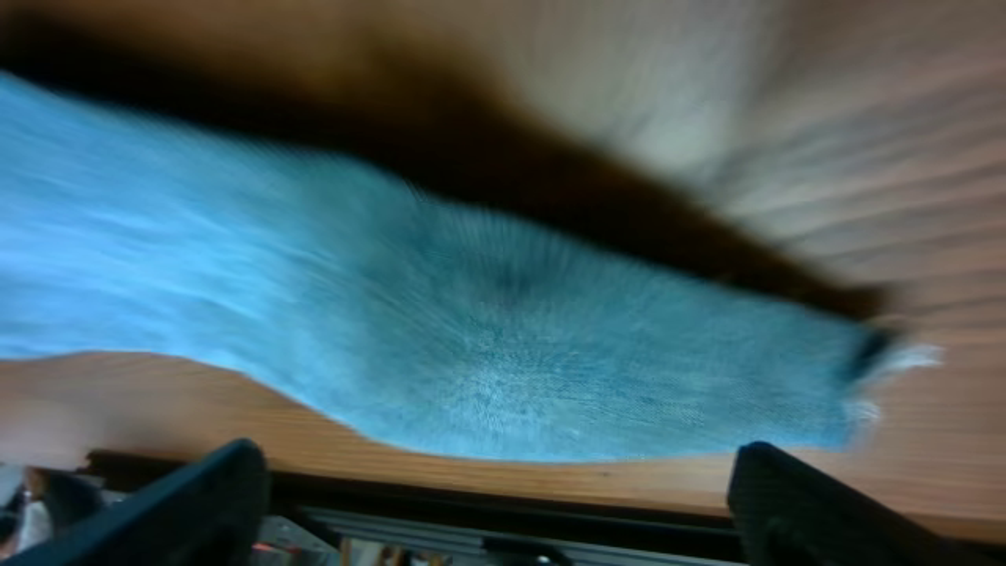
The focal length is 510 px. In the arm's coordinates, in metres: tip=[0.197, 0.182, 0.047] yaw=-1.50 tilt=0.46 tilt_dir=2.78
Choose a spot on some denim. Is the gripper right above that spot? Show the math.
Denim: pixel (594, 323)
Where the gripper would land: (544, 258)
Error right in the picture ~ 0.016 m
Error up in the picture ~ -0.021 m
Picture right, in the arm's axes = (cos(yaw), sin(yaw)) = (cos(-1.50), sin(-1.50)) = (0.071, -0.997)
Picture up, in the arm's axes = (-sin(yaw), cos(yaw)) = (0.997, 0.071)
Move = error right * picture right + error up * picture up = 0.016 * (0.071, -0.997) + (-0.021) * (0.997, 0.071) = (-0.020, -0.017) m
Target = tip + move = (0.197, 0.182) + (-0.020, -0.017) = (0.177, 0.165) m
Distance to move = sqrt((-0.020)**2 + (-0.017)**2) = 0.026 m
Lined up (within 0.02 m)? 0.026 >= 0.02, so no
